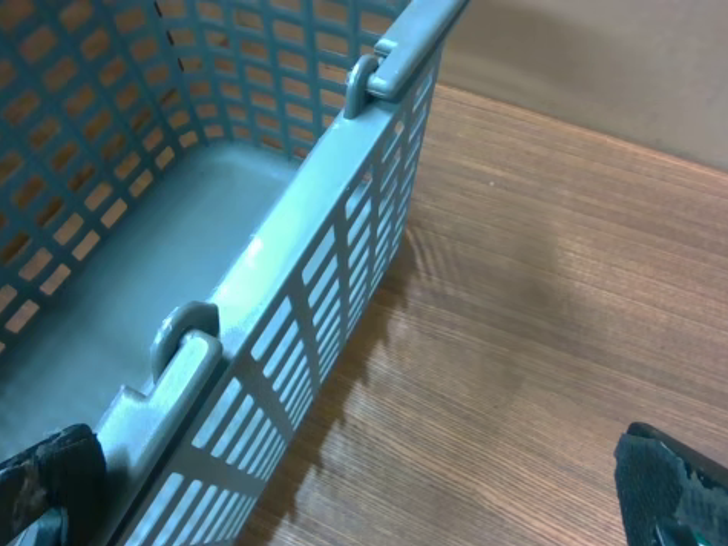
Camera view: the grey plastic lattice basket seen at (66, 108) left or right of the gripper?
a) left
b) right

a

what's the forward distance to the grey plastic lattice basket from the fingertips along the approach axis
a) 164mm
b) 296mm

b

